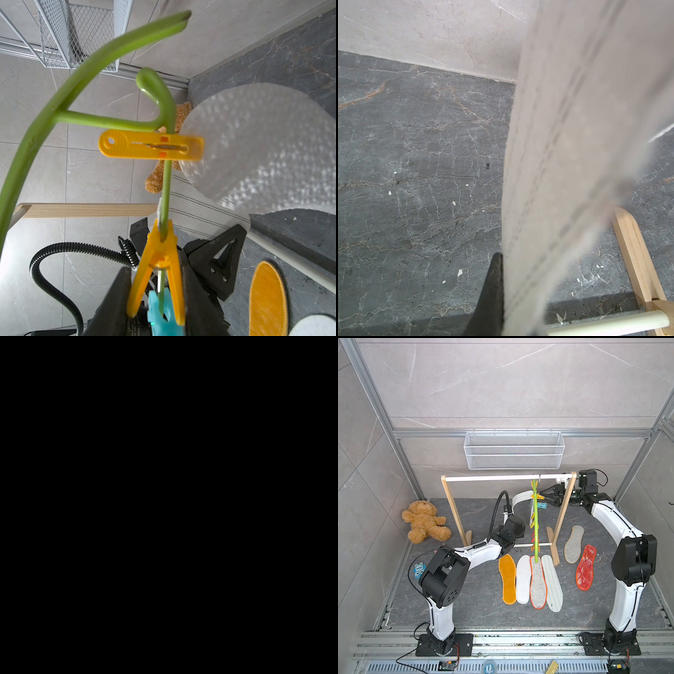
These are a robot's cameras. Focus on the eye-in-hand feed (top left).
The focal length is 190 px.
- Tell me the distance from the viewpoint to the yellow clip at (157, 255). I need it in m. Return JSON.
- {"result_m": 0.108}
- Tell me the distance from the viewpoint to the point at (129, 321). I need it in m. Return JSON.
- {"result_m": 0.085}
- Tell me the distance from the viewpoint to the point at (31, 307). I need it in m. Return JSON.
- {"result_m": 0.728}
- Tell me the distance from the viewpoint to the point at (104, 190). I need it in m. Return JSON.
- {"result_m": 0.746}
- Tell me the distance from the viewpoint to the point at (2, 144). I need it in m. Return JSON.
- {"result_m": 0.608}
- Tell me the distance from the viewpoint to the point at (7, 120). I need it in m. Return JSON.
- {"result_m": 0.602}
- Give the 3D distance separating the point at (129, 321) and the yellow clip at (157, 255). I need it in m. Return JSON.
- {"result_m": 0.032}
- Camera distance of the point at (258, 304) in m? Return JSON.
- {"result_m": 0.364}
